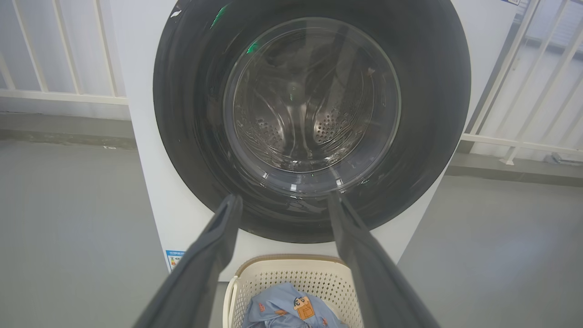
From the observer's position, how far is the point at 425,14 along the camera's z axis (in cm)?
27.7

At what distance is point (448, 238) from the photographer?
0.812 m

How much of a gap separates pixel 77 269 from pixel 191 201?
0.422 meters

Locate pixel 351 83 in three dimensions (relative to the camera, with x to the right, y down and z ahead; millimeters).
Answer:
(103, -126, 381)

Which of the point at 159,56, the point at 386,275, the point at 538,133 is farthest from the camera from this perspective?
the point at 538,133

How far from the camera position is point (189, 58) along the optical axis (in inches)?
11.73

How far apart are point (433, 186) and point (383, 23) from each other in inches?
13.01

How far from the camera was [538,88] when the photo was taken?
3.820 feet

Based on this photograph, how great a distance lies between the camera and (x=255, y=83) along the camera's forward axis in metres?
0.371

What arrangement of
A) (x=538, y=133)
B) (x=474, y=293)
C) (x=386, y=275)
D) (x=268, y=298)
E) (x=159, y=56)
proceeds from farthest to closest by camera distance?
(x=538, y=133) > (x=474, y=293) > (x=268, y=298) > (x=159, y=56) > (x=386, y=275)

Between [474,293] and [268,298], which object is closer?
[268,298]

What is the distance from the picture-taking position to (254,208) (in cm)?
41.3

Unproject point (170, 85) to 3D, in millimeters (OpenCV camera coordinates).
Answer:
(-167, -99, 309)

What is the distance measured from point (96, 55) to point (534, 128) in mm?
2311

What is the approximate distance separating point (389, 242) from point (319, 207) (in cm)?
22.9

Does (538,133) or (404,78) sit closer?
(404,78)

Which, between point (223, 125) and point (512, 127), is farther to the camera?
point (512, 127)

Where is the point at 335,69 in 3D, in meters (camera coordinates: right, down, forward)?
(0.074, -0.144, 0.367)

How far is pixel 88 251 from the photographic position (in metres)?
0.589

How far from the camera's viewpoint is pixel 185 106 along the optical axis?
33.0 cm

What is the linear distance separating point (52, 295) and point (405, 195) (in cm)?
79.6

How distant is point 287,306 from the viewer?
0.444 meters

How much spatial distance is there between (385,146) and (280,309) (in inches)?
15.03
